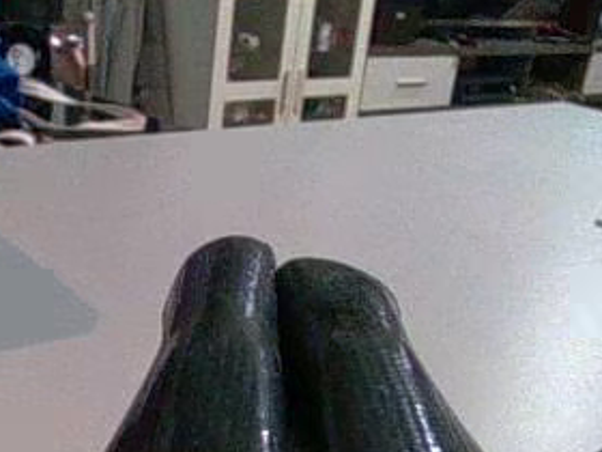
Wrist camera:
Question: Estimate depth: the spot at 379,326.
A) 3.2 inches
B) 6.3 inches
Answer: A

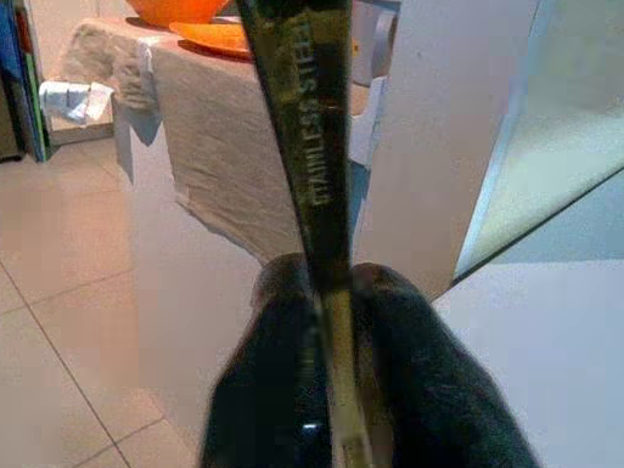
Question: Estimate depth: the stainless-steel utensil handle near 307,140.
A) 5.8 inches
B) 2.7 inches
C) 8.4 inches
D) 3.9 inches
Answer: B

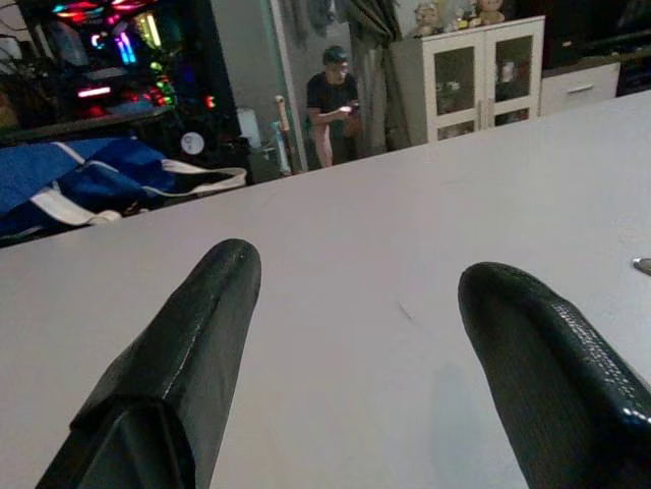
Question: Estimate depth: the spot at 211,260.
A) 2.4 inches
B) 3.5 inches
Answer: B

